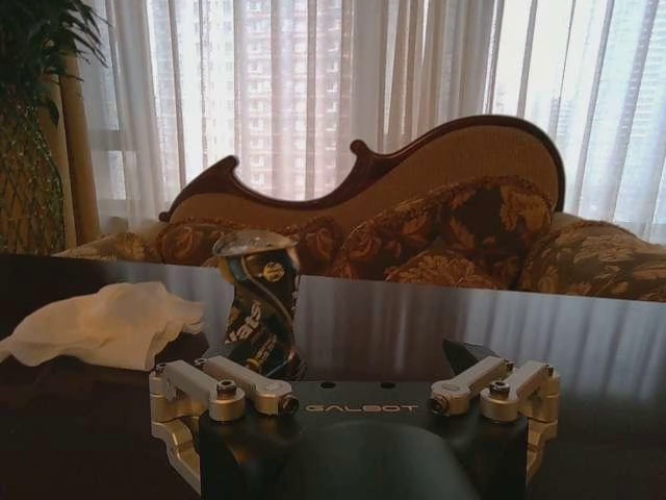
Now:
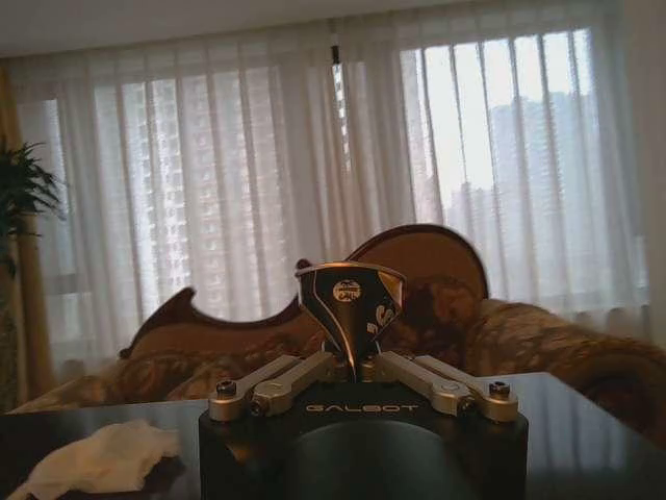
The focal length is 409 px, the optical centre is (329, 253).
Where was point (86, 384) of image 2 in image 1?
[125, 241]
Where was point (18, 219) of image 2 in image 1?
[57, 58]
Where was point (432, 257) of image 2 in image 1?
[507, 155]
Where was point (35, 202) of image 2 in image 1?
[75, 40]
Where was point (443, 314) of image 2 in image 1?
[510, 220]
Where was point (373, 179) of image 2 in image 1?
[450, 56]
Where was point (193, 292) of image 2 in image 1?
[235, 162]
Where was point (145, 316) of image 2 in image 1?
[186, 177]
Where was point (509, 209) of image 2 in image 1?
[606, 113]
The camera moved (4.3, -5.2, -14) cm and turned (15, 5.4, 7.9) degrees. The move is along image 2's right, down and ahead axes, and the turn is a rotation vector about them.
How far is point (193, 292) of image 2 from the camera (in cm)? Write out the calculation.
Match in image 1: (235, 162)
Lens distortion: small
Corrected for the turn = (235, 162) rotated by (-15, -5.4, -7.9) degrees = (191, 286)
Disparity in y = 286 - 292 = -6 px, too small to triangulate
Estimated depth ≈ 189.4 cm
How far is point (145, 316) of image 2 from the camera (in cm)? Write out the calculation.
Match in image 1: (186, 177)
Lens distortion: small
Corrected for the turn = (186, 177) rotated by (-15, -5.4, -7.9) degrees = (140, 308)
Disparity in y = 308 - 316 = -8 px, too small to triangulate
Estimated depth ≈ 248.5 cm
